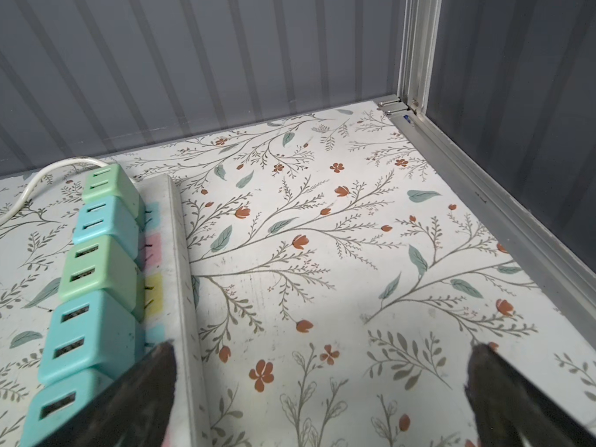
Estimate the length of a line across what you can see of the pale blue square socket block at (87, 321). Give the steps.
Real size: about 3.8 cm
Edges: (85, 294), (91, 367)
Size in the image = sqrt((91 - 85)^2 + (367 - 294)^2) = 73 px
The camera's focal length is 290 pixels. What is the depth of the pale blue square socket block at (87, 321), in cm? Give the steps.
Distance from the camera = focal length * real size / size in the image = 290 * 3.8 / 73 = 15.1 cm
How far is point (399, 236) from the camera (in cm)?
26.5
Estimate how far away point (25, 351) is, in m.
0.218
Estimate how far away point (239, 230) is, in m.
0.287
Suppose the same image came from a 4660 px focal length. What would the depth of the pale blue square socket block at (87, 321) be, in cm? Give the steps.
Distance from the camera = focal length * real size / size in the image = 4660 * 3.8 / 73 = 242.6 cm
